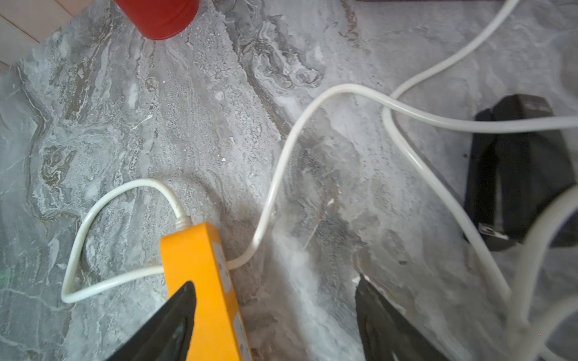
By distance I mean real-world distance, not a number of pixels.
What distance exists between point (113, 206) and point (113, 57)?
0.600 ft

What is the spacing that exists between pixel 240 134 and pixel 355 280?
16.0 cm

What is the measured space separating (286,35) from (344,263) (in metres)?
0.225

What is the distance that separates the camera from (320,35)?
0.216 meters

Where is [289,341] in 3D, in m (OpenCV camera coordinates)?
(0.009, 0.120, 0.159)

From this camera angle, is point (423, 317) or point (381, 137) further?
point (381, 137)

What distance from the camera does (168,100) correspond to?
0.754ft

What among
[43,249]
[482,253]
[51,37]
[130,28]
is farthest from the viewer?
[51,37]

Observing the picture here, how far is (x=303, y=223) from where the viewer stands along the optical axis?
0.177m

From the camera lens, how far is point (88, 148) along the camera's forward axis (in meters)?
0.233

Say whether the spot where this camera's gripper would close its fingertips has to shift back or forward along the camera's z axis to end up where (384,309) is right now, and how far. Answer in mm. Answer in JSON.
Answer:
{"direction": "back", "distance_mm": 22}

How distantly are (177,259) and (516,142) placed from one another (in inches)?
9.60

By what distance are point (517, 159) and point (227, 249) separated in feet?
0.732

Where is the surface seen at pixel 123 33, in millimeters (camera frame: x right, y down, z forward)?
(-203, -178, 266)

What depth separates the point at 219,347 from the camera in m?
0.127

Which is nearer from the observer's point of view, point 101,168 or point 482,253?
point 482,253

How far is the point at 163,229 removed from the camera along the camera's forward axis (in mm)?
197

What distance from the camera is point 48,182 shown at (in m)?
0.232

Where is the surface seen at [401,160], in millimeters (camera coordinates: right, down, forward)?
(108, -15, 175)

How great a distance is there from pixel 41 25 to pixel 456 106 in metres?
0.548

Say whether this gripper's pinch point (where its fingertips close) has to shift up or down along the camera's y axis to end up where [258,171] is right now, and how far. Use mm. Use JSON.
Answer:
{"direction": "up", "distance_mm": 57}

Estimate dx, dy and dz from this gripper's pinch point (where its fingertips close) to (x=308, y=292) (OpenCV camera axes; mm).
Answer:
(25, 37, 69)

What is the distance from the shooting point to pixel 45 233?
218 mm

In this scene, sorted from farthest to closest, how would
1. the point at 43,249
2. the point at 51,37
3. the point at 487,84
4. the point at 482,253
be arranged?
the point at 51,37, the point at 43,249, the point at 487,84, the point at 482,253

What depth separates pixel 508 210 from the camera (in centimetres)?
13.2

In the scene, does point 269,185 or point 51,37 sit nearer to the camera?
point 269,185

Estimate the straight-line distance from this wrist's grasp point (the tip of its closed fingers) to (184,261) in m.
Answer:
0.076
